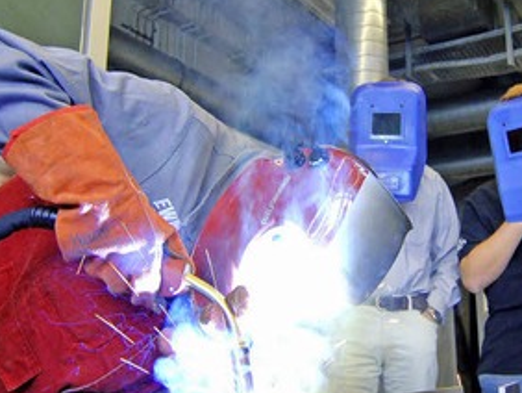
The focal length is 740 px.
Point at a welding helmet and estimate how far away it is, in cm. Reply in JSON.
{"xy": [306, 206], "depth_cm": 113.4}
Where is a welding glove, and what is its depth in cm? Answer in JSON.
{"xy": [99, 204], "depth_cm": 94.4}
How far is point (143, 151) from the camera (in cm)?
124.0
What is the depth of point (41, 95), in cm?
103.4
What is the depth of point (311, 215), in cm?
113.6
